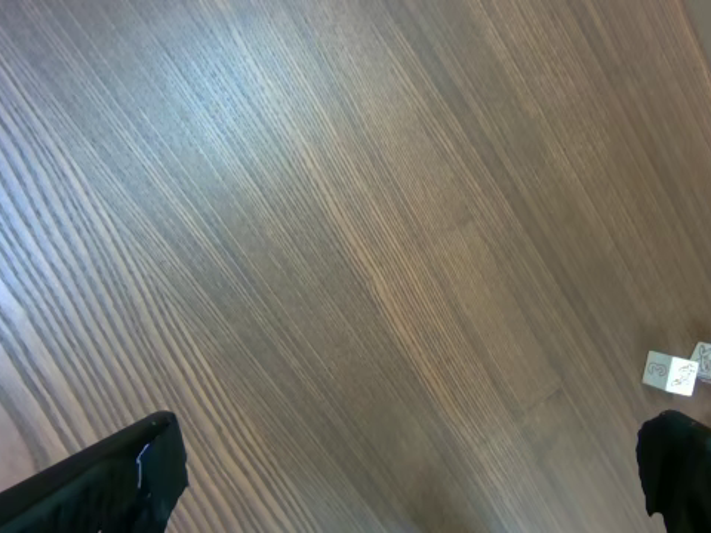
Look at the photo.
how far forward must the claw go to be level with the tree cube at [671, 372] 25.8 centimetres
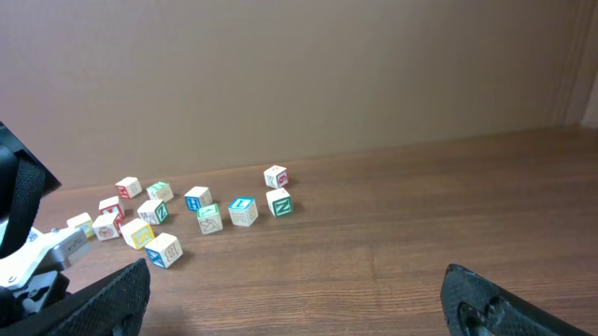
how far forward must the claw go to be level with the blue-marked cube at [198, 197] 35.4 centimetres
